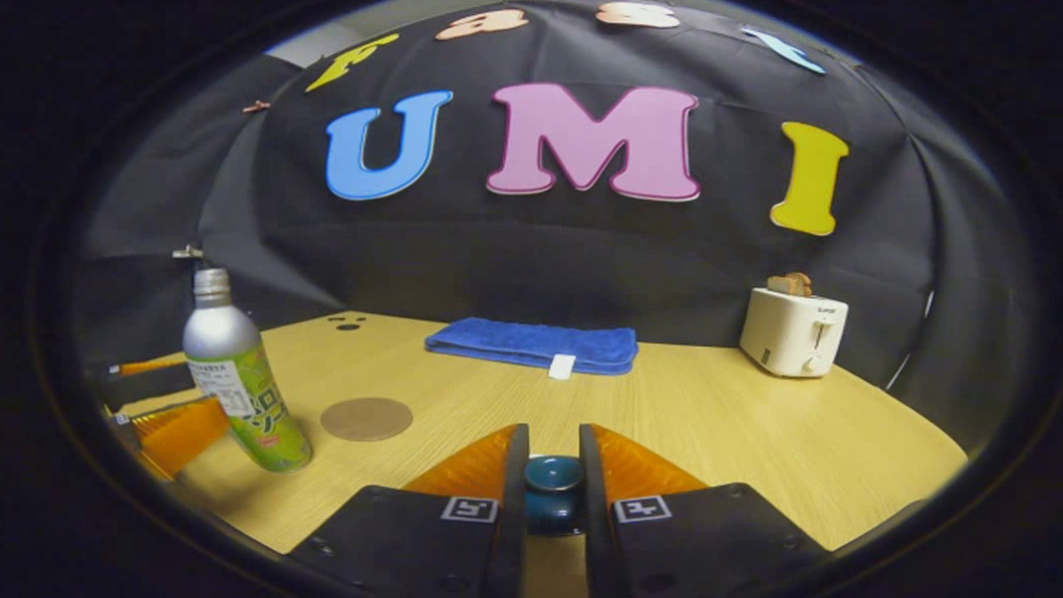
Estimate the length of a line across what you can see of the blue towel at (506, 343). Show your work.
Actual span: about 34.6 cm
Opposite edges: (427, 338), (636, 352)
Apparent span = sqrt((636 - 427)^2 + (352 - 338)^2) = 209 px
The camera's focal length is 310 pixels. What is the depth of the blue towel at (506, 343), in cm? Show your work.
Distance = focal length * actual span / apparent span = 310 * 34.6 / 209 = 51.3 cm
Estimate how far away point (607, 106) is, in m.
0.371
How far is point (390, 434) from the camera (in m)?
0.233
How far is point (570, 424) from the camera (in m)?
0.297
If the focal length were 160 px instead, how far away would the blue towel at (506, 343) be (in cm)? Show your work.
Distance = focal length * actual span / apparent span = 160 * 34.6 / 209 = 26.5 cm
